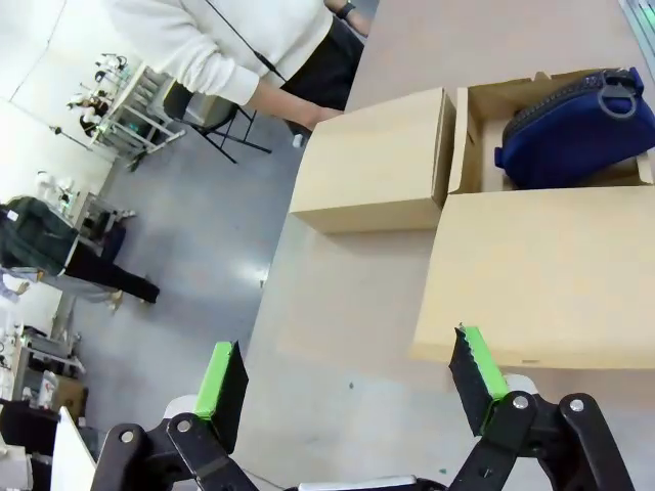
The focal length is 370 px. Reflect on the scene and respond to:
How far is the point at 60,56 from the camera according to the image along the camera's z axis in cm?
387.0

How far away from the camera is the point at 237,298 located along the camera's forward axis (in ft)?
6.64

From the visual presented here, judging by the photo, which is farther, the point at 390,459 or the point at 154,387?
the point at 154,387

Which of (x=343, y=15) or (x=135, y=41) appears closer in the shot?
(x=135, y=41)

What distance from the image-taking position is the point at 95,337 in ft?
10.55

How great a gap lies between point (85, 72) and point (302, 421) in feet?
19.21

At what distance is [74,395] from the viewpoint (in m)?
2.65

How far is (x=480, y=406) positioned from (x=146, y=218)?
3753 millimetres

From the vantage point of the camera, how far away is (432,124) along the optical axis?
46.1 centimetres

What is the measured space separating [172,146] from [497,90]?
12.749ft

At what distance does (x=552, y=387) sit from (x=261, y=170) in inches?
88.55

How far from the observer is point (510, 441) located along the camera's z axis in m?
0.08

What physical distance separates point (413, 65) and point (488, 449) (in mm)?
733

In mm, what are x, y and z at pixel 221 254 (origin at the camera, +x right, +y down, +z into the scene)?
(-681, 14, 2285)

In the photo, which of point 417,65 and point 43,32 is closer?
point 417,65

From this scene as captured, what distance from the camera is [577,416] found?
0.08m

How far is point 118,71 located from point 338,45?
4.51 m

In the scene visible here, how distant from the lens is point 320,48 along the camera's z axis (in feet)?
2.71

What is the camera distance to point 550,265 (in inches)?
11.28

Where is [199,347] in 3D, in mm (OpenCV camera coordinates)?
(-774, 567, 2070)

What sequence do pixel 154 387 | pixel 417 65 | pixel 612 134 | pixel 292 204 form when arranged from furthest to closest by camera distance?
pixel 154 387
pixel 417 65
pixel 292 204
pixel 612 134

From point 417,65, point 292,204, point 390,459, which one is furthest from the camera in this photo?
point 417,65

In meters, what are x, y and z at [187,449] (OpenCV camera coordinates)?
(-0.037, 0.051, 0.082)
